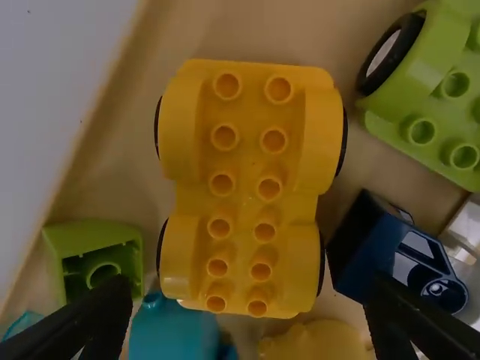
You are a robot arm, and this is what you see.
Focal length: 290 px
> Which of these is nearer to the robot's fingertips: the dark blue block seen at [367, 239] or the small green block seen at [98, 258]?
The dark blue block is the closer one.
